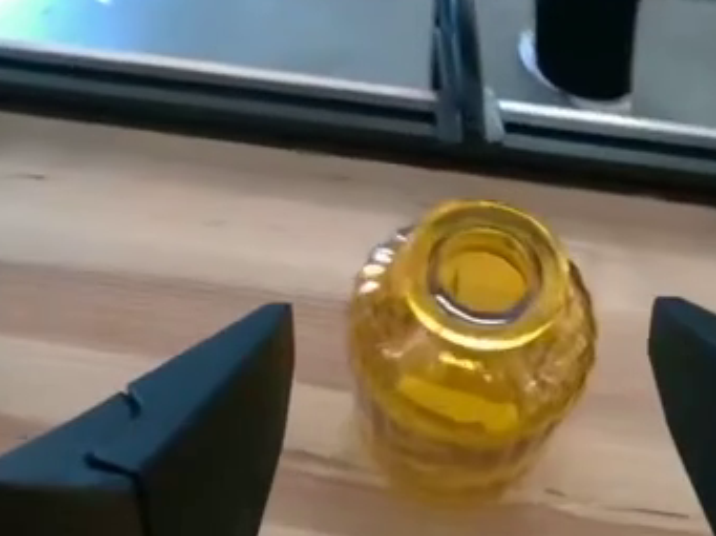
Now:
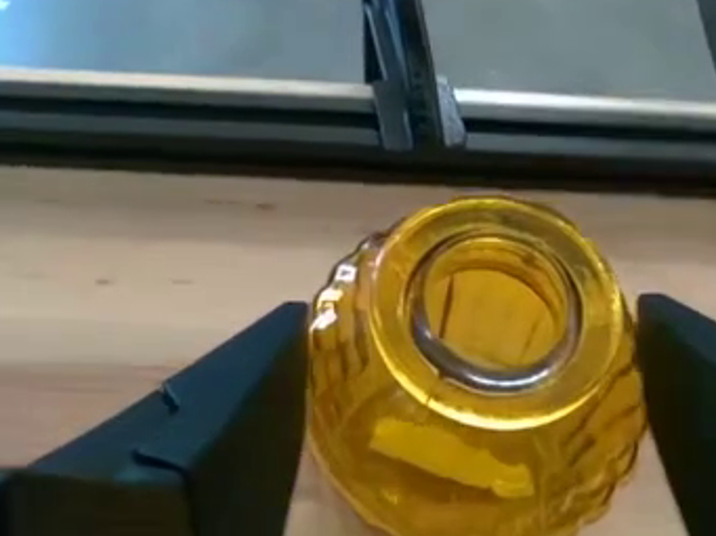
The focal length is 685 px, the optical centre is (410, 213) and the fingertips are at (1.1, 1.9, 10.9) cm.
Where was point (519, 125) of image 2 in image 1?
[549, 131]
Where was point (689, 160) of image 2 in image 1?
[688, 172]
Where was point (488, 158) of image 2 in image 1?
[521, 156]
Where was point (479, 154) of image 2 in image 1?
[514, 151]
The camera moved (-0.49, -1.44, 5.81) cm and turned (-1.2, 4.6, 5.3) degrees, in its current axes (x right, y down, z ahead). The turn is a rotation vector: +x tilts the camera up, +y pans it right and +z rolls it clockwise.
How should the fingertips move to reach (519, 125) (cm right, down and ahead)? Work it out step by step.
Match in image 1: (549, 131)
Lens distortion: small
With the camera's turn undone = (549, 131) rotated by (1.2, -4.6, -5.3) degrees = (484, 108)
Disparity in x = 484 - 519 = -35 px
Pixels from centre = 484 - 410 = 74 px
Depth = (focal length * move right - pixels from centre * move ahead) / disparity = (685 * (-0.49) - 74 * 5.81) / (-35) = (-335.65 - 429.94) / (-35) = -765.59 / (-35) = 21.9 cm
Right of the camera = (x - centre x) * depth / focal length = (519 - 410) * 21.9 / 685 = 3.5 cm
Down from the camera = (y - centre y) * depth / focal length = (125 - 213) * 21.9 / 685 = -2.8 cm
From the fingertips = (right, down, depth) - fingertips = (3.5, -2.8, 21.9) - (1.1, 1.9, 10.9) = (2.4, -4.7, 11.0) cm
Between the fingers? no
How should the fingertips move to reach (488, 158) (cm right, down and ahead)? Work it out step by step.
Match in image 1: (521, 156)
Lens distortion: small
With the camera's turn undone = (521, 156) rotated by (1.2, -4.6, -5.3) degrees = (459, 135)
Disparity in x = 459 - 488 = -29 px
Pixels from centre = 459 - 410 = 49 px
Depth = (focal length * move right - pixels from centre * move ahead) / disparity = (685 * (-0.49) - 49 * 5.81) / (-29) = (-335.65 - 284.69) / (-29) = -620.34 / (-29) = 21.4 cm
Right of the camera = (x - centre x) * depth / focal length = (488 - 410) * 21.4 / 685 = 2.4 cm
Down from the camera = (y - centre y) * depth / focal length = (158 - 213) * 21.4 / 685 = -1.7 cm
From the fingertips = (right, down, depth) - fingertips = (2.4, -1.7, 21.4) - (1.1, 1.9, 10.9) = (1.3, -3.6, 10.5) cm
Between the fingers? no
